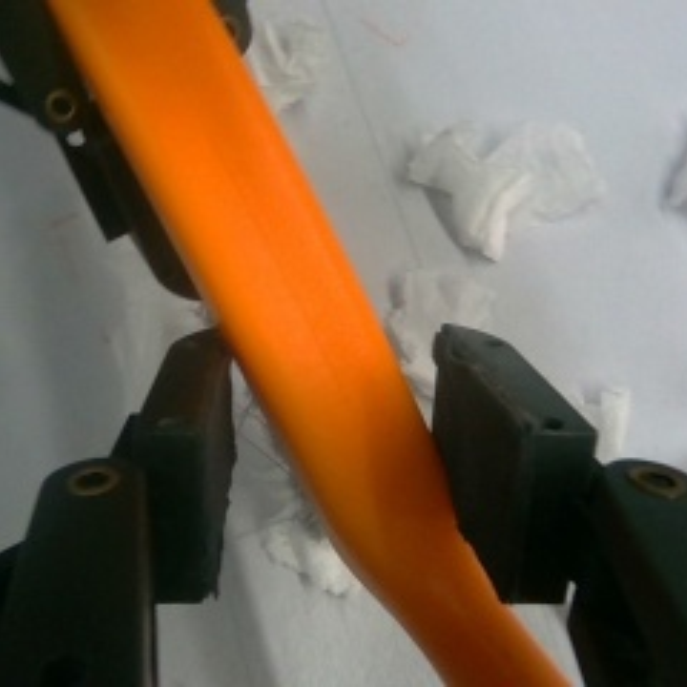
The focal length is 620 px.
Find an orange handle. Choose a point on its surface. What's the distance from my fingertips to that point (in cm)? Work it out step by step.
Where the fingertips would meet: at (328, 379), depth ~ 11.2 cm
Orange handle: at (161, 64), depth ~ 9.3 cm
Forward = object depth - fingertip depth = 9.3 - 11.2 = -1.9 cm
Right of the fingertips ~ -2.7 cm
Down from the fingertips ~ -4.8 cm
Straight-line distance = sqrt(forward**2 + right**2 + down**2) = sqrt((-1.9)**2 + (-2.7)**2 + (-4.8)**2) = 5.8 cm
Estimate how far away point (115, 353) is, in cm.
18.7
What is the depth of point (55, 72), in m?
0.10
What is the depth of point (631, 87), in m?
0.26
